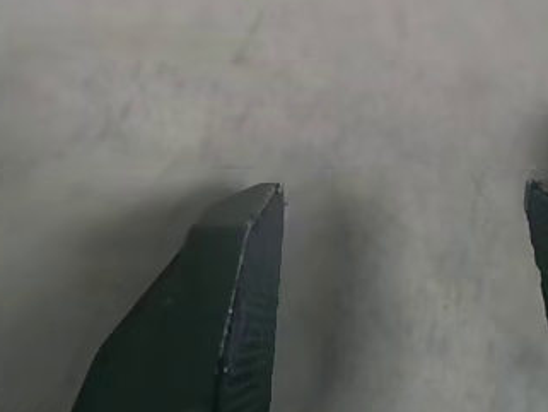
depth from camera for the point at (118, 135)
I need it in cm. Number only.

11.0

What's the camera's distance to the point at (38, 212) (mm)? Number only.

98

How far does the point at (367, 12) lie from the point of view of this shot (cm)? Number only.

16.1

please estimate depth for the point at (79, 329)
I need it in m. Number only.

0.093

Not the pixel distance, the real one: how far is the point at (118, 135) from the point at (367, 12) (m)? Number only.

0.079

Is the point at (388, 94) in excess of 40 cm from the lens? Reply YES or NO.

NO

